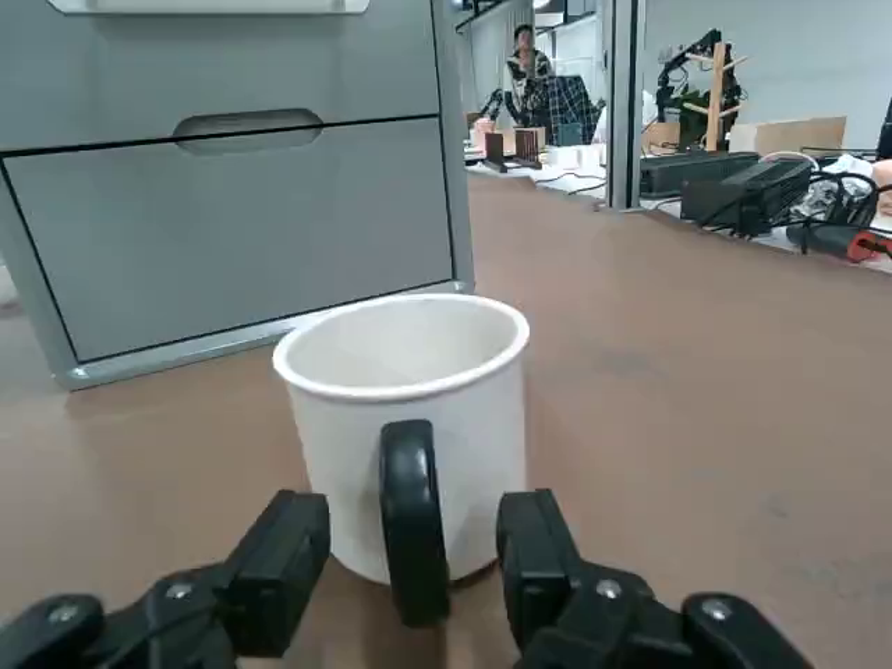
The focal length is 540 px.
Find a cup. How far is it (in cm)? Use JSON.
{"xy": [425, 487], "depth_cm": 14.3}
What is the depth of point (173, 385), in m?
0.39
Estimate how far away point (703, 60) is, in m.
1.53
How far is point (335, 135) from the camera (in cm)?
42.5
